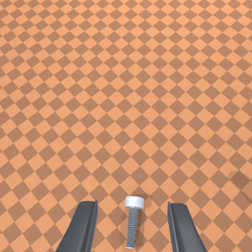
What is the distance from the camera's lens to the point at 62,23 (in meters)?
0.32

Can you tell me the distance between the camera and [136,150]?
25.2 cm

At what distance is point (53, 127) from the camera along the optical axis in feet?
0.87

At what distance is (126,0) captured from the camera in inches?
12.82

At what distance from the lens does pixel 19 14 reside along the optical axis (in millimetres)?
325

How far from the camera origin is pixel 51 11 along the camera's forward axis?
1.064 ft

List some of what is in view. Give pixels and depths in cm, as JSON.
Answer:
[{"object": "bolt", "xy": [132, 217], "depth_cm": 22.0}]

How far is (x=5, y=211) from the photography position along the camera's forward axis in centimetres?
23.6
